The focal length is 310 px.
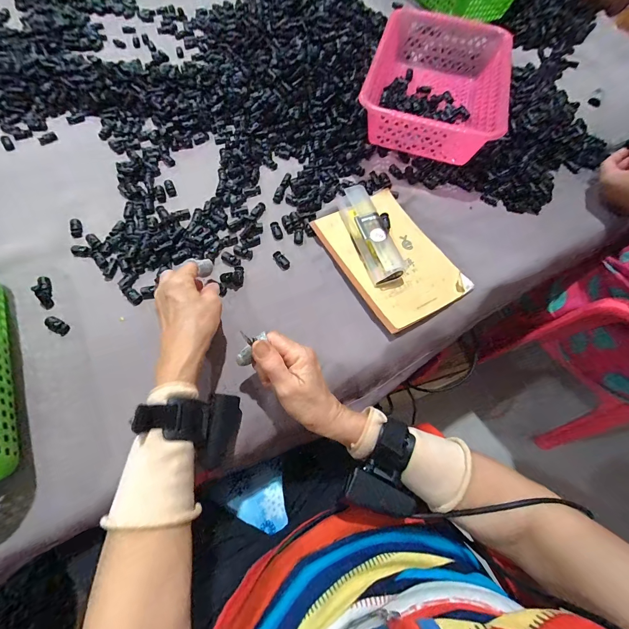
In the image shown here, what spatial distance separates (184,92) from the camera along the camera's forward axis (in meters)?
0.585

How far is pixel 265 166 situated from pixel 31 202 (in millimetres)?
359

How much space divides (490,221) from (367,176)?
21.5cm

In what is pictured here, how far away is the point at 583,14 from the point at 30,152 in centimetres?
124.9

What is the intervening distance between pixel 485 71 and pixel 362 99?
0.951 feet

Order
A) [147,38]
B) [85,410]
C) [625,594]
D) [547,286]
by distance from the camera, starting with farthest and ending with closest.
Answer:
[147,38], [547,286], [85,410], [625,594]

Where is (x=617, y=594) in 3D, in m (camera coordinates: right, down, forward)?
(0.215, 0.199, 0.221)

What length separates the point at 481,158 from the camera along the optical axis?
1.680ft

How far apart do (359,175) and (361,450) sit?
0.428 meters

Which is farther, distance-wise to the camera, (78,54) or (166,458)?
(78,54)

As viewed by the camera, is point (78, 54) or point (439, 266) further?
point (78, 54)

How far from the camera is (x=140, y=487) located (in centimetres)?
23.7

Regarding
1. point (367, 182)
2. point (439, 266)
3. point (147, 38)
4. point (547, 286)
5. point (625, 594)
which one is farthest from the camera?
point (147, 38)

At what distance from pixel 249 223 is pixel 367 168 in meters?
0.223

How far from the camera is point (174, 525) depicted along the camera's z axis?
238 millimetres

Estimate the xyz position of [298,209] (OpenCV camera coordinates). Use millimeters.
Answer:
(-24, -163, 484)

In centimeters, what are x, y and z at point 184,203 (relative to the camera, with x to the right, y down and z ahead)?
(-20.2, -17.2, 48.3)

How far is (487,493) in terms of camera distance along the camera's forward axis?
0.303m

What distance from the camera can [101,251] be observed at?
0.429 m

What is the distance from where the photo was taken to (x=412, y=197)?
501mm

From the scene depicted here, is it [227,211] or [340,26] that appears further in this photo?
[340,26]

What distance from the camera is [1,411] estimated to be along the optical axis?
0.312 meters

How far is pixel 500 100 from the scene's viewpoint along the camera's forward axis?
1.557ft
